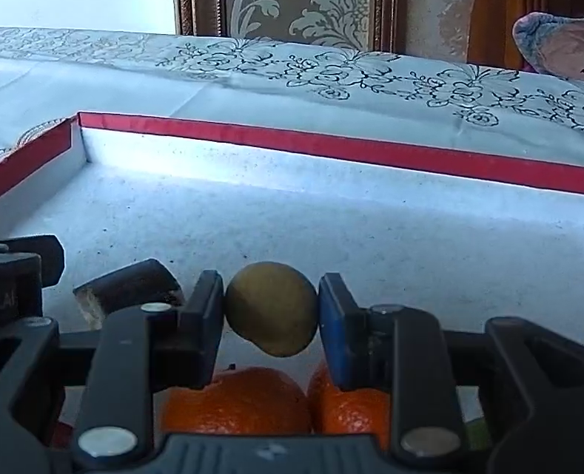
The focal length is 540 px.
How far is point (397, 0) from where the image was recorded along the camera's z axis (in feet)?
3.071

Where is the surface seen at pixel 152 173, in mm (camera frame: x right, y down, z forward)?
(-81, -36, 314)

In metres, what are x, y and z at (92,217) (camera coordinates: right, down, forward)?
(-0.105, -0.009, 0.279)

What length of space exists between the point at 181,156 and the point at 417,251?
5.57 inches

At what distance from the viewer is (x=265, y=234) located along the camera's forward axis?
26.9 centimetres

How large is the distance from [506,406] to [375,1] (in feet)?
3.178

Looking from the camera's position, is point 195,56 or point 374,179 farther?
point 195,56

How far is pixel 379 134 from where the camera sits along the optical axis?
1.206ft

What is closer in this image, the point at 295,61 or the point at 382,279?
the point at 382,279

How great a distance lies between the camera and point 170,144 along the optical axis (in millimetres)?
304

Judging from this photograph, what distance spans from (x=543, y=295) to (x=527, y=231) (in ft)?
0.155

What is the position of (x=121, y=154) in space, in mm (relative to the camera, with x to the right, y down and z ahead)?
(-101, -48, 314)

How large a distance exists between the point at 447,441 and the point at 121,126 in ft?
0.933

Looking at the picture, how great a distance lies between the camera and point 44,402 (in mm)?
76

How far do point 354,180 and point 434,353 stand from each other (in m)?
0.209

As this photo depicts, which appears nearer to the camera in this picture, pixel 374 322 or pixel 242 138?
pixel 374 322

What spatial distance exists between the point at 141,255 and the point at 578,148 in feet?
0.981

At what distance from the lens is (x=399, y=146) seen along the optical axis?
0.279 meters

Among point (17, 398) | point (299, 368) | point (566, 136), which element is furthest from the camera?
point (566, 136)

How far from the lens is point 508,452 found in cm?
5.7

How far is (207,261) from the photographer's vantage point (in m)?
0.254

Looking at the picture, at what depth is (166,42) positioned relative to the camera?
55.8 cm

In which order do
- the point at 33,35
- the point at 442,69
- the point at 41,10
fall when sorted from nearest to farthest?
the point at 442,69 < the point at 33,35 < the point at 41,10
